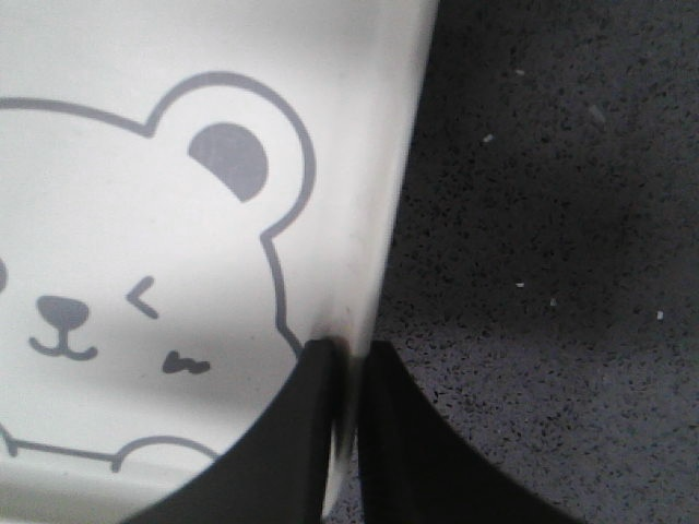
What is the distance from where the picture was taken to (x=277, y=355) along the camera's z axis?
13.2 centimetres

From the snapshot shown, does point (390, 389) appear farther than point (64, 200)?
No

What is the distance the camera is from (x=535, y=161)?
0.621ft

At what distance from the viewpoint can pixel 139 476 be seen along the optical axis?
0.469ft

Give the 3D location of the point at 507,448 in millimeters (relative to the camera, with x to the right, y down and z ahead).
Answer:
(60, 79, 209)

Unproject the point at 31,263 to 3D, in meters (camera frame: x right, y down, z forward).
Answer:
(-0.075, 0.005, 0.128)

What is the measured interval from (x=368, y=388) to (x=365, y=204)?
0.04m

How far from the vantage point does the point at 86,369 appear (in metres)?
0.14

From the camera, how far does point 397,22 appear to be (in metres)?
0.12

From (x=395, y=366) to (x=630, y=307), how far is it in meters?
0.13

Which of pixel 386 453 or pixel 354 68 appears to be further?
pixel 354 68

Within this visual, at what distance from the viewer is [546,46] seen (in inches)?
7.18

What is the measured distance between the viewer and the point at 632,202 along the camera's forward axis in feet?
0.63

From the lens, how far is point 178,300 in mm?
129

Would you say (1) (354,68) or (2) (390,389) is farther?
(1) (354,68)

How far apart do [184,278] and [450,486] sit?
8.3 cm

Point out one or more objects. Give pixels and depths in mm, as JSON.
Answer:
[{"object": "tray", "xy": [109, 195], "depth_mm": 123}]

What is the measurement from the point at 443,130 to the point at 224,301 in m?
0.10
